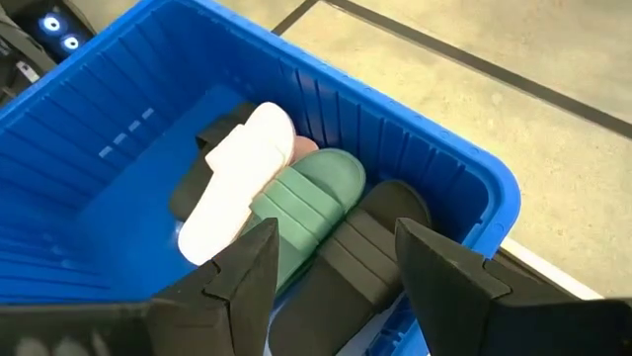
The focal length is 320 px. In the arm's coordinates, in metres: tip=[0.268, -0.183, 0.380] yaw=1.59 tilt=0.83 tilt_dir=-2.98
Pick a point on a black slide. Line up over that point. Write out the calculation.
Black slide: at (350, 287)
Going straight down, the gripper lands at: (362, 301)
Error right in the image ≈ -0.013 m
Error up in the image ≈ 0.015 m
Image right, in the arm's axes = (cos(yaw), sin(yaw)) = (cos(1.59), sin(1.59)) = (-0.019, 1.000)
Image up, in the arm's axes = (-sin(yaw), cos(yaw)) = (-1.000, -0.019)
Move = error right × image right + error up × image up = -0.013 × (-0.019, 1.000) + 0.015 × (-1.000, -0.019) = (-0.015, -0.013) m
Target = tip + move = (0.268, -0.183) + (-0.015, -0.013) = (0.253, -0.196) m
Length of the move = √((-0.015)² + (-0.013)²) = 0.01985 m
Lined up already (within 0.02 m)? 0.01985 < 0.02, so yes
